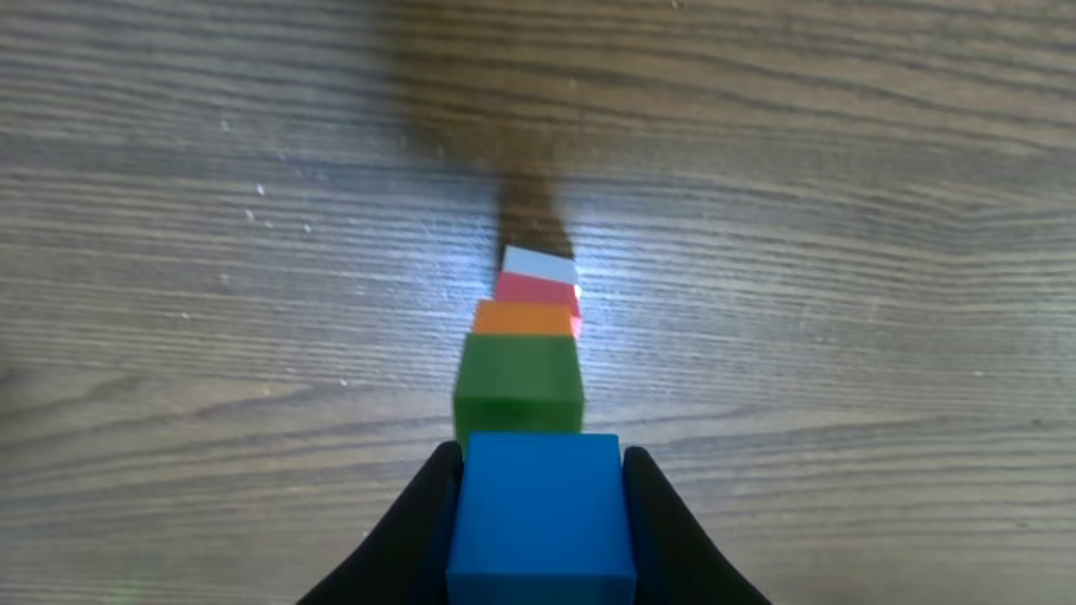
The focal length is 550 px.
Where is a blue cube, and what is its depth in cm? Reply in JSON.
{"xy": [543, 536], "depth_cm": 7.5}
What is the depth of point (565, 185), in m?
0.194
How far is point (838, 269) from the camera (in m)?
0.207
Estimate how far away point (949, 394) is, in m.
0.230
